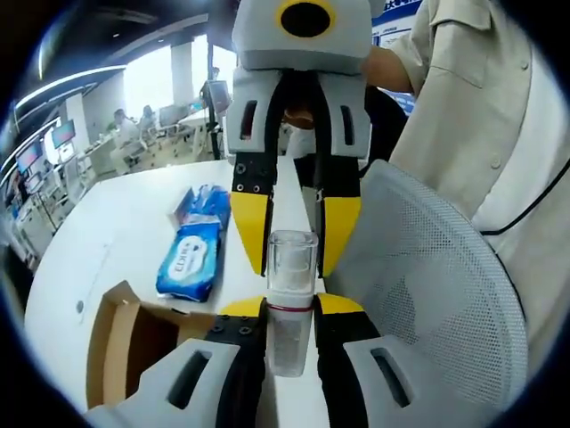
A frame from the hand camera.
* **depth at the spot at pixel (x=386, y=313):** 23 centimetres.
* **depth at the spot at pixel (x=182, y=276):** 28 centimetres.
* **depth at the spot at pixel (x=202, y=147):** 247 centimetres.
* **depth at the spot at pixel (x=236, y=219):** 10 centimetres.
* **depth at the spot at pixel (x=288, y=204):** 51 centimetres.
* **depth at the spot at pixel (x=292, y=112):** 12 centimetres.
